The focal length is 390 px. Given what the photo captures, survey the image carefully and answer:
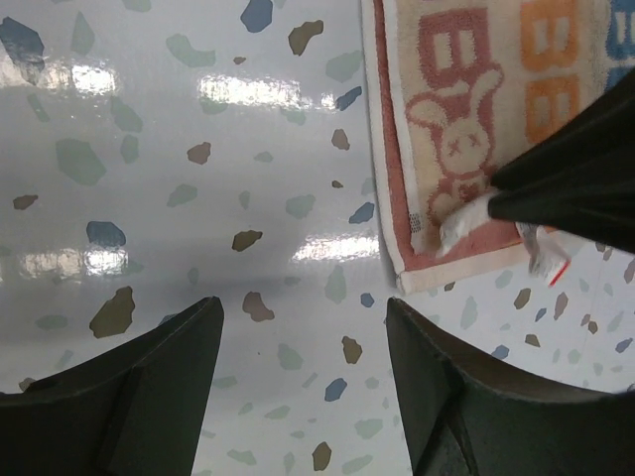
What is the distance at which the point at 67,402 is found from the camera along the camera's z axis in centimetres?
5.8

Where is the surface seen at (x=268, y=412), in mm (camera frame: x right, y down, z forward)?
(-31, 94, 212)

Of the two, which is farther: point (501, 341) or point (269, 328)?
point (501, 341)

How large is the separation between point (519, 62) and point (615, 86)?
7.2 centimetres

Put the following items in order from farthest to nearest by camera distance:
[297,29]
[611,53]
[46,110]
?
[611,53] > [297,29] > [46,110]

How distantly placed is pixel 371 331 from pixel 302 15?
0.544ft

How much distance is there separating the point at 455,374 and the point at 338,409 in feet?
0.554

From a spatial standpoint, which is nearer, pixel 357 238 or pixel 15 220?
pixel 15 220

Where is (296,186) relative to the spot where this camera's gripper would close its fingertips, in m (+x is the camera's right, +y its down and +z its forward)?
(-0.005, -0.051, 0.040)

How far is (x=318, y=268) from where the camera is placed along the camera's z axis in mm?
202

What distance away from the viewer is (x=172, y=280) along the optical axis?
0.178 metres

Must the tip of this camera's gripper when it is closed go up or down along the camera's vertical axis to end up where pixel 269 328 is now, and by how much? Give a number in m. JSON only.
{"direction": "down", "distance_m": 0.021}

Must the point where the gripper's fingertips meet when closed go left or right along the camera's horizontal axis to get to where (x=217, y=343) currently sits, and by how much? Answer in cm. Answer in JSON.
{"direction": "left", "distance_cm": 3.1}

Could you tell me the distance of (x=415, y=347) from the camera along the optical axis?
10.2cm

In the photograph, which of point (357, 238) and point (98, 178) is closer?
point (98, 178)

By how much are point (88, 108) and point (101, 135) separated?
1.1 centimetres

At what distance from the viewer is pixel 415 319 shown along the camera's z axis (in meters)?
0.114

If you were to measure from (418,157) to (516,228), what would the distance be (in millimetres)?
88

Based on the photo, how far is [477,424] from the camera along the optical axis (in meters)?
0.063

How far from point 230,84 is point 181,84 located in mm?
20

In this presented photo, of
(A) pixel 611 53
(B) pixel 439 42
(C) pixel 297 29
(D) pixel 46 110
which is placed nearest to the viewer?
(D) pixel 46 110

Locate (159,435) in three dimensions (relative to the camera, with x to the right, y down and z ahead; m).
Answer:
(-0.039, 0.046, 0.090)

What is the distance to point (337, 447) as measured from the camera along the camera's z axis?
0.770ft

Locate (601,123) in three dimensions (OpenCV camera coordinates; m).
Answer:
(0.107, -0.046, 0.148)

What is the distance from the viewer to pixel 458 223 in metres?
0.195

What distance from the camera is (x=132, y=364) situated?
0.083 metres

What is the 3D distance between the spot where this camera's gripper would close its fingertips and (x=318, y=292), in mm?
58
